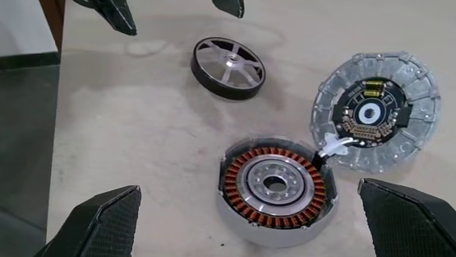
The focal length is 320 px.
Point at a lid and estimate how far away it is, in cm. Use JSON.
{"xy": [375, 110], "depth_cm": 24.1}
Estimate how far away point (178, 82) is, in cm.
35.9
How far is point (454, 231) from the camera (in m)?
0.07
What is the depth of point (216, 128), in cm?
31.6
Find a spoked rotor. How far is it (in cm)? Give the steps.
Location: (228, 67)
Edge pixels: (193, 51), (261, 85)
Span in the image = √((261 − 193)² + (85 − 51)²) = 76 px
Physical span ≈ 8.1 cm
Distance = focal length × physical span / span in the image = 320 × 8.1 / 76 = 34.1 cm
